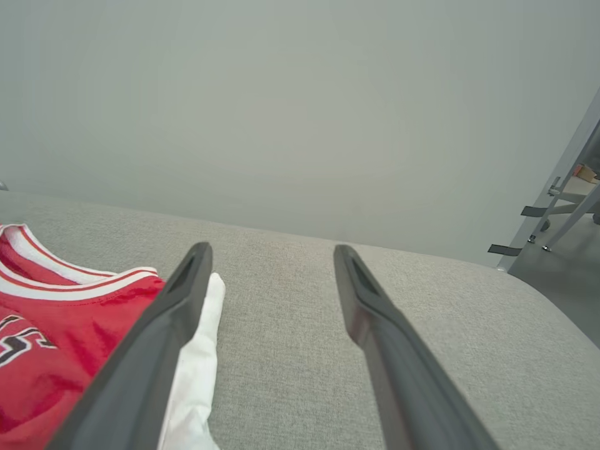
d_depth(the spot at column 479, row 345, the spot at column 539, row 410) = 5.0 cm.
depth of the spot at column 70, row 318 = 21.2 cm.
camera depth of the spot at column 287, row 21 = 49.1 cm.
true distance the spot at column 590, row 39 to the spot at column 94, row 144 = 89.6 cm.
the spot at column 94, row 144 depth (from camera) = 59.6 cm.
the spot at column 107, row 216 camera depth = 37.9 cm.
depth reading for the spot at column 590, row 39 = 49.8 cm.
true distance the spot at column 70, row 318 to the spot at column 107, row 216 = 20.3 cm.
